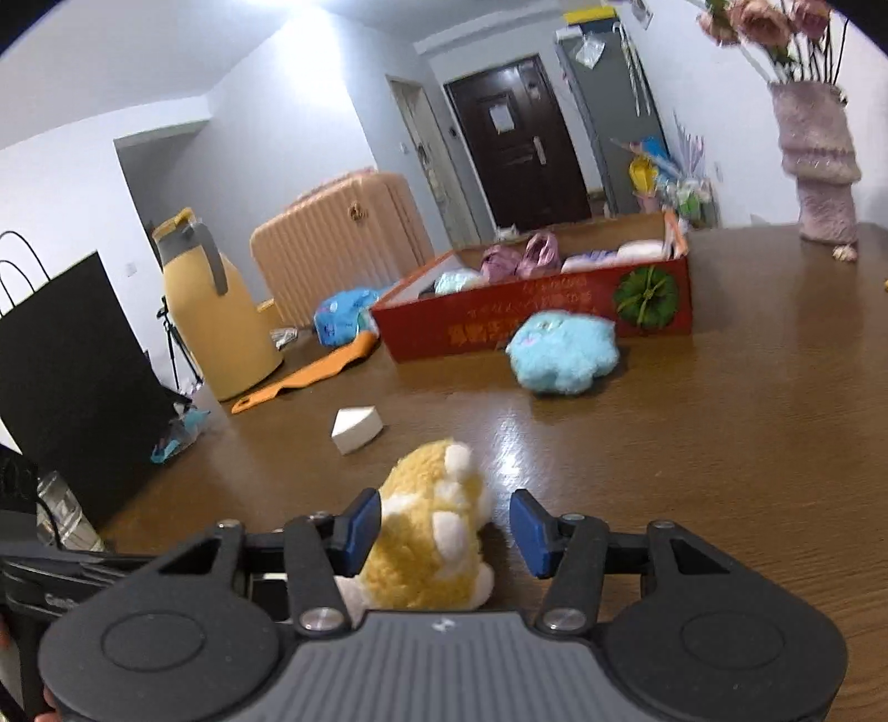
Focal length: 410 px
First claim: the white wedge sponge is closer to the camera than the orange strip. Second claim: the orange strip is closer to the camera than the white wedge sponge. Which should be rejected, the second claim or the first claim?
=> the second claim
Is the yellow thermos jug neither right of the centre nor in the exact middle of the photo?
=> yes
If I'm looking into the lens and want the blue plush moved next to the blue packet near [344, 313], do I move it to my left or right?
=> right
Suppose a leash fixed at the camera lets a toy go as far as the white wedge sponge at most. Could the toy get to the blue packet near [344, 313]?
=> no
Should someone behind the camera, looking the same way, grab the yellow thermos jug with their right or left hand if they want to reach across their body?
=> right
